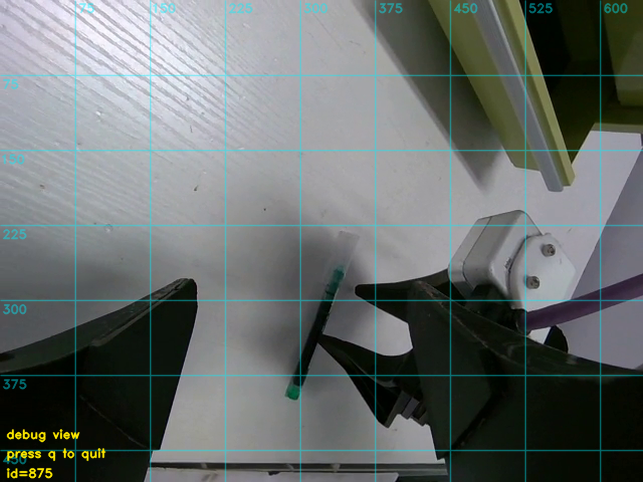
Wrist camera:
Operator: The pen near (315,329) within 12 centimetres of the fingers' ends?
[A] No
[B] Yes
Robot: [A] No
